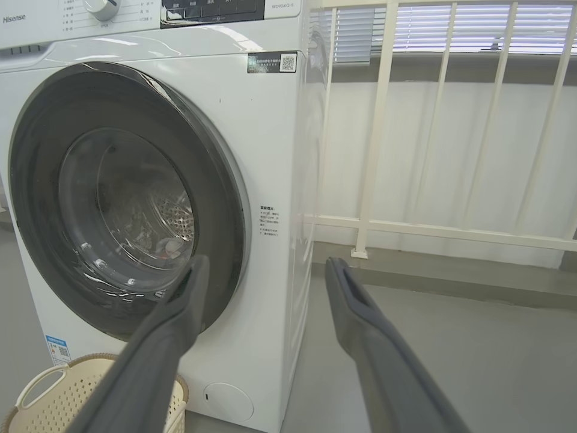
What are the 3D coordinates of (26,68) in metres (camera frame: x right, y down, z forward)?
(-0.446, -0.254, 0.449)

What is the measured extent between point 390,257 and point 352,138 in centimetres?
53.2

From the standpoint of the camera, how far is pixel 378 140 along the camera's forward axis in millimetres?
1063

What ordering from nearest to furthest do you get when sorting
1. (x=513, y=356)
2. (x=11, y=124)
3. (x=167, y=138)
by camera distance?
(x=167, y=138)
(x=11, y=124)
(x=513, y=356)

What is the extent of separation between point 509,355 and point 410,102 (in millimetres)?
860

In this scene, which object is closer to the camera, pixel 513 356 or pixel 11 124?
pixel 11 124

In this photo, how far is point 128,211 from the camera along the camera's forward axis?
576mm

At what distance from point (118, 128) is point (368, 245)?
115.9cm

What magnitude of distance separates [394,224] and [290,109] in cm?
90.1

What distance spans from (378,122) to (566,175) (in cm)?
72.3

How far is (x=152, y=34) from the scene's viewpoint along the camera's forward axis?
40.3cm

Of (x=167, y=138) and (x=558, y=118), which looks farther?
(x=558, y=118)

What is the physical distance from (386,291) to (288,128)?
970 mm

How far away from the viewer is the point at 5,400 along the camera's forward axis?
584 mm

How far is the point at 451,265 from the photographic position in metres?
1.303

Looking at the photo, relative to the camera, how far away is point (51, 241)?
1.686 ft

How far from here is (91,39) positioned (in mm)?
419

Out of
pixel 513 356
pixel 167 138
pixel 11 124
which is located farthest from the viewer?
pixel 513 356

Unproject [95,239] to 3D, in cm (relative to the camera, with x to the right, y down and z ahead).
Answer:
(-38.4, 4.5, 55.3)

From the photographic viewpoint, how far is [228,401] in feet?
1.830

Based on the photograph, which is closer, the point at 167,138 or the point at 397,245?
the point at 167,138

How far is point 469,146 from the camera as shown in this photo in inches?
45.16

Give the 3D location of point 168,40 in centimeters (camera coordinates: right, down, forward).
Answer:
(-16.9, -25.0, 40.0)
